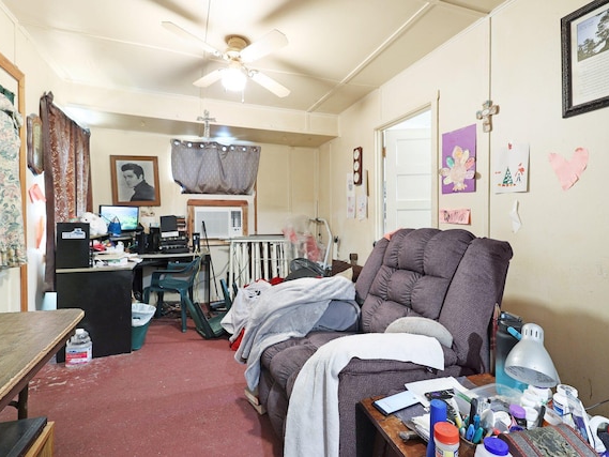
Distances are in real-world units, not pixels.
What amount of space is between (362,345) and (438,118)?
193 centimetres

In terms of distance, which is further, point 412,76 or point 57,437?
point 412,76

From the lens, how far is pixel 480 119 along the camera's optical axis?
2.07 meters

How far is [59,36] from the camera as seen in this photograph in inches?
92.7

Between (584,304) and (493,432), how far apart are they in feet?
3.53

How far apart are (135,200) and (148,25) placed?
7.51 feet

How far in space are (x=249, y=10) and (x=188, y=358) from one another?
2562mm

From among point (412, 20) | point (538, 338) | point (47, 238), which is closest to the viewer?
point (538, 338)

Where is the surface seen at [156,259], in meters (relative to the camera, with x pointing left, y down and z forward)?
(1.70, 0.36, 3.75)

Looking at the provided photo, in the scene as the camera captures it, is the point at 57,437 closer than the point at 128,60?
Yes

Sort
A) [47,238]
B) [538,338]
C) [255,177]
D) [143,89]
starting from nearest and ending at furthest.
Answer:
[538,338] → [47,238] → [143,89] → [255,177]

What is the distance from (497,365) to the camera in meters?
1.22

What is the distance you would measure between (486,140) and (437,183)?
505 mm

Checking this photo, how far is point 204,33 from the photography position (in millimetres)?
2290

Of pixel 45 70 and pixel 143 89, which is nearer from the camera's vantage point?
pixel 45 70

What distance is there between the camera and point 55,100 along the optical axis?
9.37 feet

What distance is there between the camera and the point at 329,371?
1168 mm

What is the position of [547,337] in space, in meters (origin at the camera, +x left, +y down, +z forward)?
(-1.31, 0.59, 1.71)

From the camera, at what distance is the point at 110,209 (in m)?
3.69

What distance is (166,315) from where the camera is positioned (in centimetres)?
385

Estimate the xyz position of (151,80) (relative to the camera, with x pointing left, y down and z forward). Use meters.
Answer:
(1.43, -1.38, 3.04)

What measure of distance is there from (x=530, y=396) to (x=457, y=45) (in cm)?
223

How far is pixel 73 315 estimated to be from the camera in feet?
4.11
